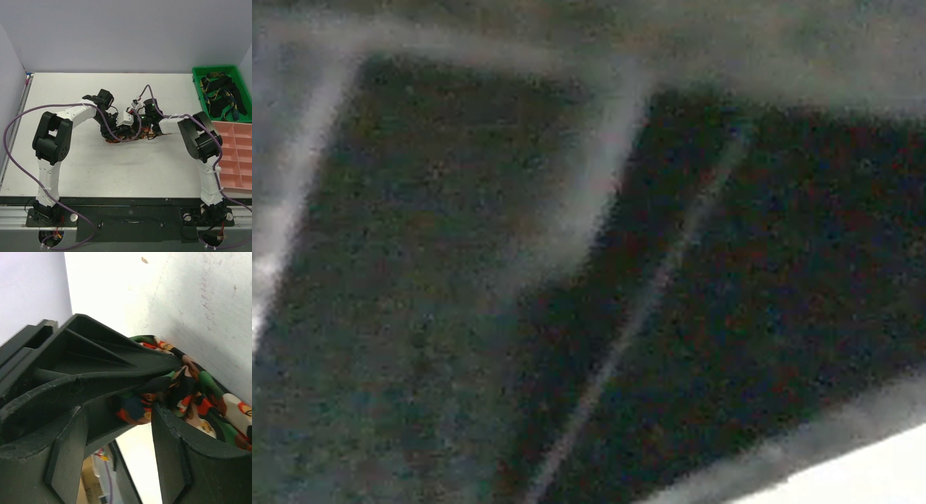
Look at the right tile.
camera to the spot at pixel column 495, row 448 distance pls
Roughly is fine. Answer in a sentence.

From where the picture was taken, the spot at pixel column 495, row 448 is about 60mm away.

Find the distance between the spot at pixel column 347, row 453 and the camera. Roughly is fine. Answer in a sentence.

The spot at pixel column 347, row 453 appears at a camera distance of 61mm.

Tell me if the spot at pixel column 640, row 253 is nearer to the camera than 30mm.

No

Let me know the depth of the spot at pixel column 542, row 248. Roughly is fine. Answer in a sentence.

Looking through the camera, the spot at pixel column 542, row 248 is about 47mm away.

Tell me how far it is between the spot at pixel column 347, row 453 and the spot at pixel column 458, row 417. Roughly is fine. Answer in a sentence.

From the spot at pixel column 347, row 453 to the spot at pixel column 458, row 417 it is 7mm.

Work out how far the spot at pixel column 711, row 299 is from the camera's viewpoint. Roughly is fine. Answer in a sentence.

The spot at pixel column 711, row 299 lies at roughly 49mm from the camera.

